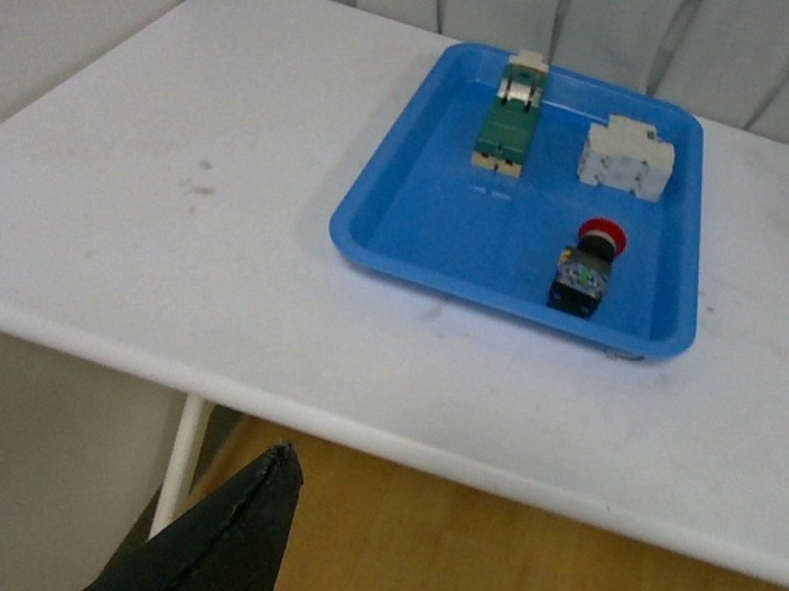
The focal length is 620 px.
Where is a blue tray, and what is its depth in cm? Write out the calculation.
Pixel: (441, 224)
Opposite edges: (384, 139), (700, 247)
Size in pixels = sqrt((700 - 384)^2 + (247 - 139)^2) = 334 px
True size: about 25.8 cm
Depth = focal length * true size / size in pixels = 620 * 25.8 / 334 = 47.9 cm
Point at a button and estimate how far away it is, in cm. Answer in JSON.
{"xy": [587, 265], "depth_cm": 43.9}
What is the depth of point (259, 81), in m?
0.556
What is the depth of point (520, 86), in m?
0.557
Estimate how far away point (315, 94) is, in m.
0.560
